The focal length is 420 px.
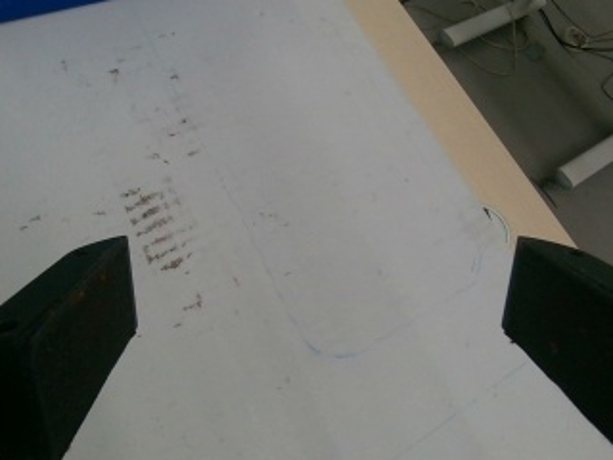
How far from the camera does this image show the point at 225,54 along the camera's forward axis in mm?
383

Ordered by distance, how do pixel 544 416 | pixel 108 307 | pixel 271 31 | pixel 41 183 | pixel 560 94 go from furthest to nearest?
pixel 560 94 > pixel 271 31 > pixel 544 416 > pixel 41 183 > pixel 108 307

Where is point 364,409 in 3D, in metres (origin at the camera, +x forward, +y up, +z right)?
(0.298, -0.127, 0.041)

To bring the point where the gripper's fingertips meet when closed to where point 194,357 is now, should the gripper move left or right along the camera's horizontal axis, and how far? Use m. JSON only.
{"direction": "left", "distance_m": 0.079}

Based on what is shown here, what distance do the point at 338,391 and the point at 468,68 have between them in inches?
55.69

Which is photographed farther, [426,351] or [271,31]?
[271,31]

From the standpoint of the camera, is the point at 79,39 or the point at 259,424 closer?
the point at 259,424

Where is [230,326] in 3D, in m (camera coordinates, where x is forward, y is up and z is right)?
(0.296, -0.069, -0.055)

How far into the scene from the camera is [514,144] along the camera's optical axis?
135.3 centimetres

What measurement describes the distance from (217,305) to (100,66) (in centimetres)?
23.2

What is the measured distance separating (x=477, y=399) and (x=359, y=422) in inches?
3.77

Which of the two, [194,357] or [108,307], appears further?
[194,357]

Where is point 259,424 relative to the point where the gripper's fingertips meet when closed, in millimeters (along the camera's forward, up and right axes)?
(165, -124, -33)

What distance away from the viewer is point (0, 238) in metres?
0.280

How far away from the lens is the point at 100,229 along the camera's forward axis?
0.980 feet

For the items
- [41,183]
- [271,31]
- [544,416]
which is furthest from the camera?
[271,31]

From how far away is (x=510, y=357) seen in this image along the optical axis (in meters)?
0.339

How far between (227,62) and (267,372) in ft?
0.898

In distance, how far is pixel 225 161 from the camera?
342mm

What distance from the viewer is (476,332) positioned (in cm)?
33.9

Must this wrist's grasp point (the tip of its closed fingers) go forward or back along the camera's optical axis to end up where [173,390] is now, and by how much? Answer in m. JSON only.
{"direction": "forward", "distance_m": 0.160}

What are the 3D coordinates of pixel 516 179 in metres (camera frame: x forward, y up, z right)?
(0.424, 0.050, 0.206)

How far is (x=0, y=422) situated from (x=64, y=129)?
0.320 m

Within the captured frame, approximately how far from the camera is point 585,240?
127.7 centimetres

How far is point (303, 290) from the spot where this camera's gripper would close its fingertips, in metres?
0.210

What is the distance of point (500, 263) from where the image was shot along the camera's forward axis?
369mm

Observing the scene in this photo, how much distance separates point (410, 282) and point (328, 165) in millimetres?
120
